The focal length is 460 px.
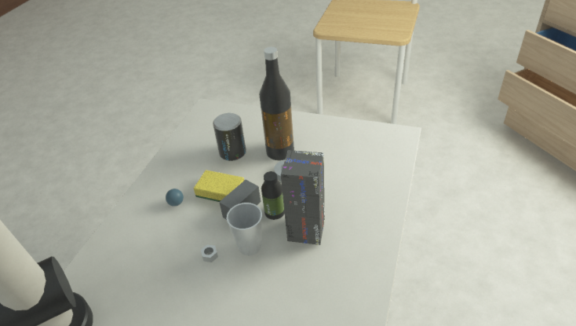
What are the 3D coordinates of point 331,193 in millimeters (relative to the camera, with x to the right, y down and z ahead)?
(105, 74, 1107)

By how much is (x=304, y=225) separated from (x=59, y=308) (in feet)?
1.577

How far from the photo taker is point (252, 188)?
1.060 m

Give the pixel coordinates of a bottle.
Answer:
(275,109)

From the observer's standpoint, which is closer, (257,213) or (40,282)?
(40,282)

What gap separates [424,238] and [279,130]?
906mm

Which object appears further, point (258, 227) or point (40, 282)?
point (258, 227)

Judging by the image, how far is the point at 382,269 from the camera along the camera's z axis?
0.940 m

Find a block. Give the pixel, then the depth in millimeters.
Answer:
(240, 196), 1044 millimeters

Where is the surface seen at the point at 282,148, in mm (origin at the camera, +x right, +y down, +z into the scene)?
(-15, -37, 1182)

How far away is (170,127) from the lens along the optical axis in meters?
2.406

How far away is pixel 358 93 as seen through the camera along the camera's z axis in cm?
253.1

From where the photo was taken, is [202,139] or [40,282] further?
[202,139]

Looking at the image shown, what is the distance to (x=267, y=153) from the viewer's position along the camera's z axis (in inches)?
47.79

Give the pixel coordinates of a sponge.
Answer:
(216, 185)

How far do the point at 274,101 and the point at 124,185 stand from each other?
126.6 centimetres

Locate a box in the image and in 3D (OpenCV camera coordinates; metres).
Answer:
[304, 195], at (0.031, 0.065, 0.900)

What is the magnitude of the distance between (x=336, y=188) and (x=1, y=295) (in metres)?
0.718

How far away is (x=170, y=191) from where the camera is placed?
1.086 meters

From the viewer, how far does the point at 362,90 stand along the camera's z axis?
2545 millimetres

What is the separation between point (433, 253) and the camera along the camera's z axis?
67.58 inches
